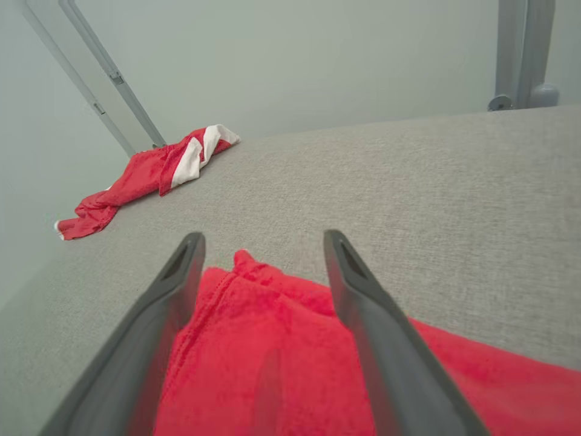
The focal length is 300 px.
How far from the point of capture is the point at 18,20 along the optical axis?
662 mm

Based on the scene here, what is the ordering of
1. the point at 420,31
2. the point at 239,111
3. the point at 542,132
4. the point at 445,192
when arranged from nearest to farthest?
the point at 445,192 < the point at 542,132 < the point at 420,31 < the point at 239,111

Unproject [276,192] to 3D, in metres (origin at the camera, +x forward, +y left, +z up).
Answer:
(0.321, 0.015, 0.027)

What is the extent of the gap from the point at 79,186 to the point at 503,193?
3.223 feet

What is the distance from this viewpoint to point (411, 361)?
0.064m

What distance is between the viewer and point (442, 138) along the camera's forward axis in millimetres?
304

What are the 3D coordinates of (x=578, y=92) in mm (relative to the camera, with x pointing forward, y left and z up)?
(519, -470, 204)

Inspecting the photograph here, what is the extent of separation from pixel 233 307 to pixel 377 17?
0.590 m

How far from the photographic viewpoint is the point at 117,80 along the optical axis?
2.903ft

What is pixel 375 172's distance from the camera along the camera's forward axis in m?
0.292

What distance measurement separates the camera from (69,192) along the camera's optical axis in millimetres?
797

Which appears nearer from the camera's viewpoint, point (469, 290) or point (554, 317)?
point (554, 317)

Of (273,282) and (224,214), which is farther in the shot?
(224,214)

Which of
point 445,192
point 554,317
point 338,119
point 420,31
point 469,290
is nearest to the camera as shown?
point 554,317

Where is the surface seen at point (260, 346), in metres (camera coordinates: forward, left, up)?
(0.151, 0.015, -0.065)

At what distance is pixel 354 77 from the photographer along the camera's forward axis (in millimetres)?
639

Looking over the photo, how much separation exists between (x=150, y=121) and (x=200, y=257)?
107.0cm

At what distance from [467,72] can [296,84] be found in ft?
1.097

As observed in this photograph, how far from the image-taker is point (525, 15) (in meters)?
0.476

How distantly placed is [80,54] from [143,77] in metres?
0.187

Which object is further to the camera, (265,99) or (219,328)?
(265,99)

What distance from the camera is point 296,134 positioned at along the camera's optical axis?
17.53 inches

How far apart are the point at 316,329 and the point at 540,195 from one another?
7.13 inches
